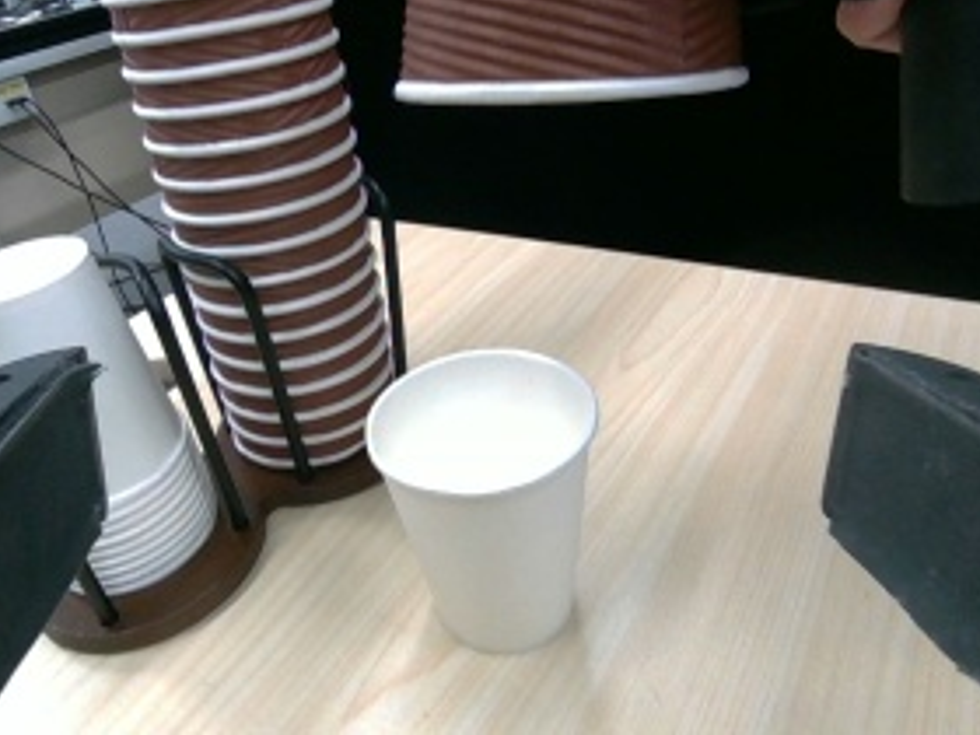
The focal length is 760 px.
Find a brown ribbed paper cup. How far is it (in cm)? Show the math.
Position in the image: (575, 8)
Endpoints: (407, 0), (736, 0)
Size in the image = 736 − 407 = 329 px
True size ≈ 7.6 cm
Distance = focal length × true size ÷ size in the image = 760 × 7.6 ÷ 329 = 17.6 cm
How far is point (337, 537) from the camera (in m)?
0.337
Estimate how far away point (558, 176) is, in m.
0.804
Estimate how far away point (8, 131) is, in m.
1.499
